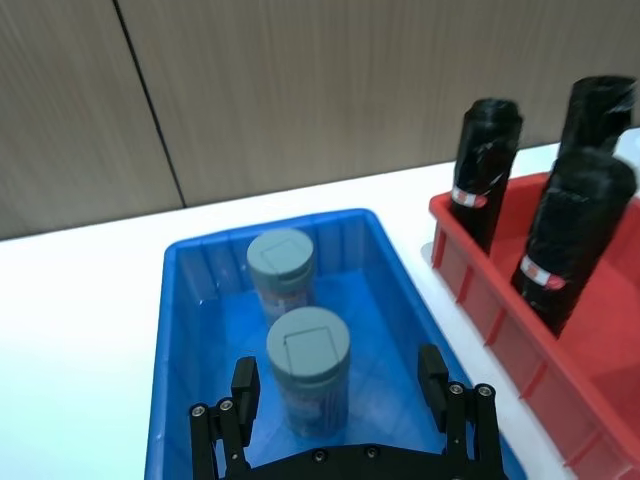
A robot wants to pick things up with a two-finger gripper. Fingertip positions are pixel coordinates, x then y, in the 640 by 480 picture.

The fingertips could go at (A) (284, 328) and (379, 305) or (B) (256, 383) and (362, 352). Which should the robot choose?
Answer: B

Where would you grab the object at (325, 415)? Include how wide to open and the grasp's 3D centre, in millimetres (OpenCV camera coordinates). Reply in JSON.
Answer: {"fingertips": [[254, 373], [367, 360]], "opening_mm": 70, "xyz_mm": [-7, 81, 242]}

